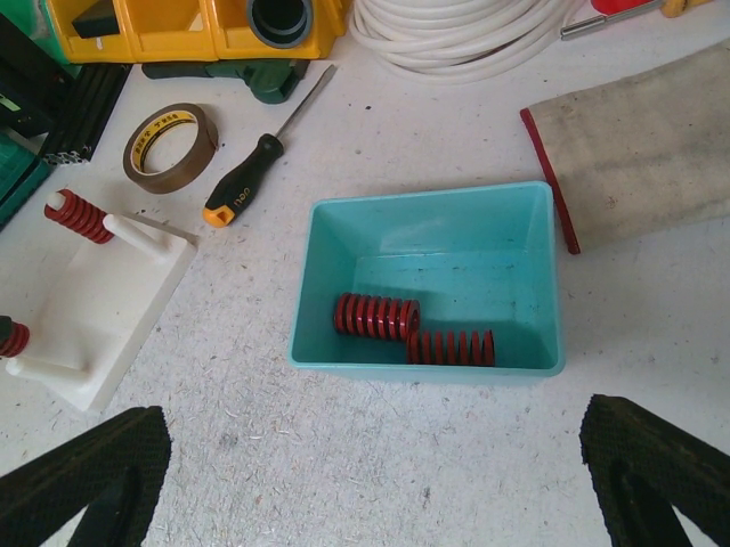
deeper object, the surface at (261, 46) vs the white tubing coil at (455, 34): The surface at (261, 46).
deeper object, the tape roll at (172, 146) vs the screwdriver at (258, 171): The tape roll.
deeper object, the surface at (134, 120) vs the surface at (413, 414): The surface at (134, 120).
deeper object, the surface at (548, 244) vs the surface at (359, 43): The surface at (359, 43).
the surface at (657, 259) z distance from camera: 11 inches.
